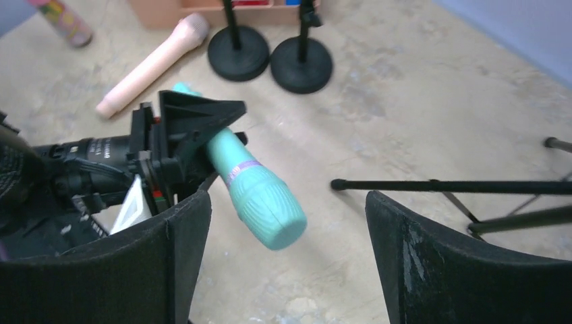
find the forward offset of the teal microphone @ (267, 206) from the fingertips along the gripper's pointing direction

In the gripper's forward direction, the gap from the tips to the teal microphone @ (267, 206) measures 2.8 cm.

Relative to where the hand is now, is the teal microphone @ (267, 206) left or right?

The lateral correction needed for the teal microphone @ (267, 206) is to the left.

